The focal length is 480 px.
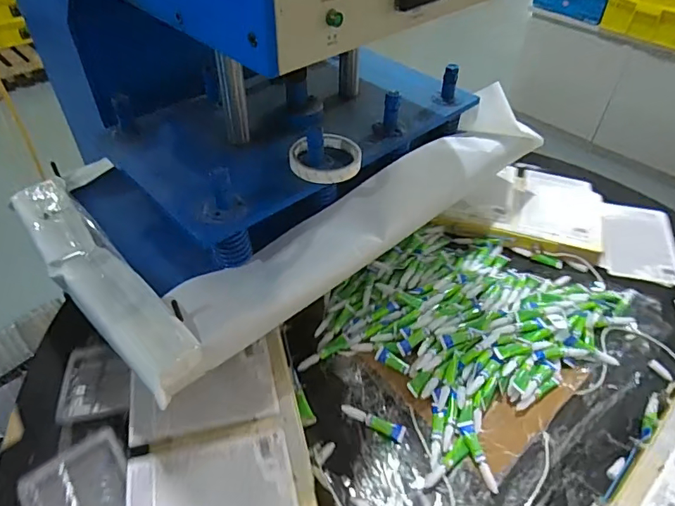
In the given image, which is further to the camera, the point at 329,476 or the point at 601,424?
the point at 601,424

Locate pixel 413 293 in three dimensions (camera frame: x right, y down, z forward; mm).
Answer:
(113, 60, 717)

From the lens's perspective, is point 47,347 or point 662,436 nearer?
point 662,436

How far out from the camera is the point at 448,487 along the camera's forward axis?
55.1 cm

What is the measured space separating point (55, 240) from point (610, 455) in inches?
28.97

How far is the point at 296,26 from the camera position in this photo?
38.1cm

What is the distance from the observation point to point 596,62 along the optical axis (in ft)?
7.518

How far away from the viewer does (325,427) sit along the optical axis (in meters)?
0.599

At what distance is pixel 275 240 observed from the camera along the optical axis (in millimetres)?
586

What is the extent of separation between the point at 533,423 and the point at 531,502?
0.097 meters

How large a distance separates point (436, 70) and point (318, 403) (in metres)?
2.461

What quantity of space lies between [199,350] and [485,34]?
2.518 m

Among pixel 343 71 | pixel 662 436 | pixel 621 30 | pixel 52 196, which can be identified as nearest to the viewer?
pixel 662 436

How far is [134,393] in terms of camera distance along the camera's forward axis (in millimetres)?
570

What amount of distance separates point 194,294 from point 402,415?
0.301 meters

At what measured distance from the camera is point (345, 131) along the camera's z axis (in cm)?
68.4

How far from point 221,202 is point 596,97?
244.1cm

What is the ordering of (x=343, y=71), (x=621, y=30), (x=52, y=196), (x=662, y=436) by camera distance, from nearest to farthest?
(x=662, y=436) < (x=52, y=196) < (x=343, y=71) < (x=621, y=30)

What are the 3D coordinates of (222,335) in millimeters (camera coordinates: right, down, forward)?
(-123, 88, 514)

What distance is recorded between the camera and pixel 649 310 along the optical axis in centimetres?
75.0

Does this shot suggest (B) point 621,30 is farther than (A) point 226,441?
Yes

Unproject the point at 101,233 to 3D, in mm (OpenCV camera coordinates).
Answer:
(-292, -25, 595)

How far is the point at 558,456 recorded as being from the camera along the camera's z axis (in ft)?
1.917
